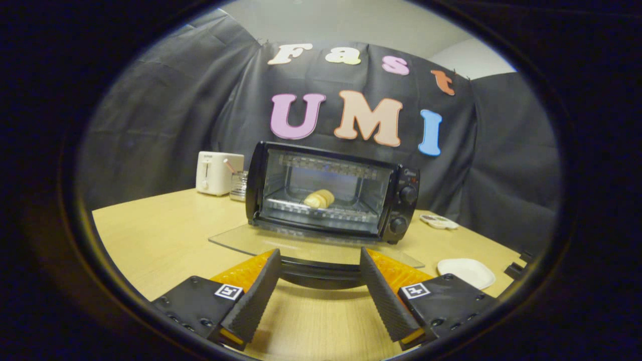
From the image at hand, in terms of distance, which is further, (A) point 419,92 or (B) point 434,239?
(A) point 419,92

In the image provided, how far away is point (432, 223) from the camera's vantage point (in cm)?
54.9

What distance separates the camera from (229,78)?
0.71 meters

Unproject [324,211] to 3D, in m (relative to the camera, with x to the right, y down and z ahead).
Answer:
(-0.002, 0.061, 0.350)

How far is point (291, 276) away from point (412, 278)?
4.59 inches

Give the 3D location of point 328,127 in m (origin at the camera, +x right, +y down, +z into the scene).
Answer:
(0.017, -0.359, 0.809)

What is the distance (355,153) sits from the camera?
826mm

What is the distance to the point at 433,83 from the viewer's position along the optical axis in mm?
740

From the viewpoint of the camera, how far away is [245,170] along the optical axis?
85.9 centimetres

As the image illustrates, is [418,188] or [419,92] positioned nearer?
[418,188]

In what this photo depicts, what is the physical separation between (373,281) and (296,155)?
0.28 meters

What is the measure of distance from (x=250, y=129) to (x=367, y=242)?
0.89 meters

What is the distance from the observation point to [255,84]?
793mm

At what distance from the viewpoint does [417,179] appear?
0.32 meters

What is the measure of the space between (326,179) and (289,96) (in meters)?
0.67

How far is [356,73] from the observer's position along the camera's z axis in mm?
764

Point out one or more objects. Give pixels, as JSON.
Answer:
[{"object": "open toaster oven", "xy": [331, 193]}, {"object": "wooden table", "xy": [165, 235]}]

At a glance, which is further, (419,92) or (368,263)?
(419,92)
